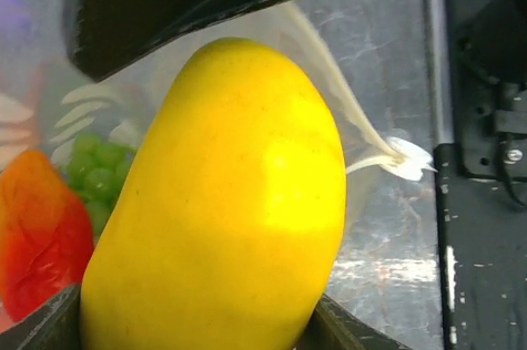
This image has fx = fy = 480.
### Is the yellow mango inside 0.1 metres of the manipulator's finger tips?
Yes.

